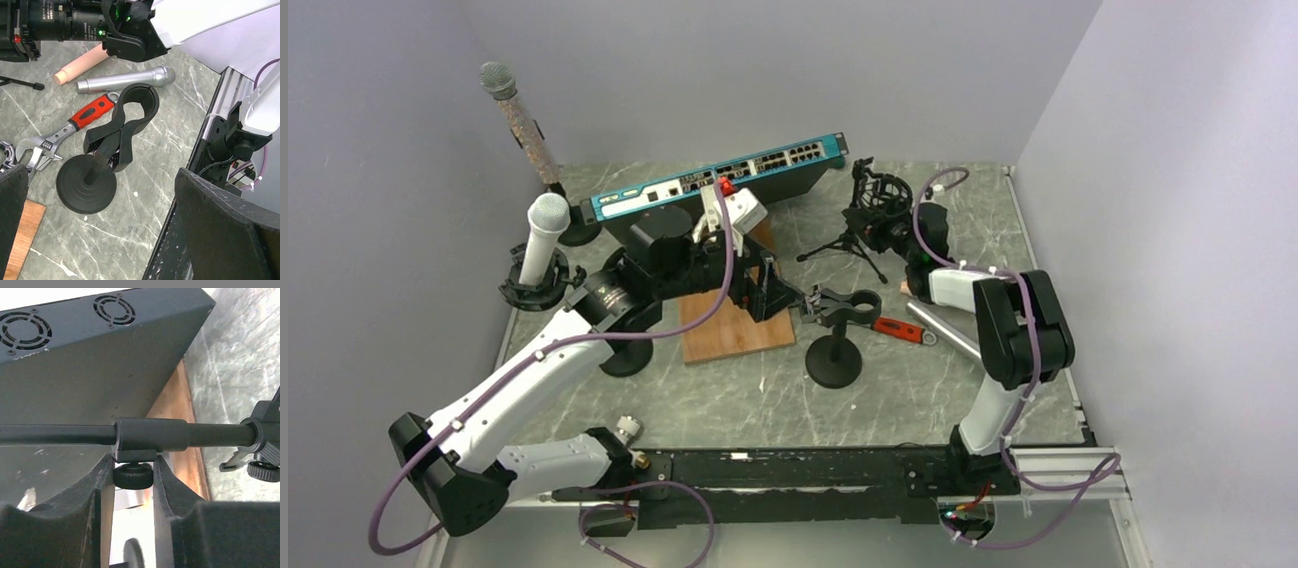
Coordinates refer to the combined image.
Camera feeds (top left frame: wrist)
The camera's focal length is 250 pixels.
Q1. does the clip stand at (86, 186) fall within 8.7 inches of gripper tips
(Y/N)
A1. N

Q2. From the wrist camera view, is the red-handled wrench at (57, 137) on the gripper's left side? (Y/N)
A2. Y

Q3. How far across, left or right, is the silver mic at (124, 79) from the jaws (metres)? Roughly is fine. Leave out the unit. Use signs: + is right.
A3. 0.03

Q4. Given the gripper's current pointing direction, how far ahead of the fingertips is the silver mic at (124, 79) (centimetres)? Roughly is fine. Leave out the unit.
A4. 38

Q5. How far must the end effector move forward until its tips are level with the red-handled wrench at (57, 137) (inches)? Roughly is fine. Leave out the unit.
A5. 9

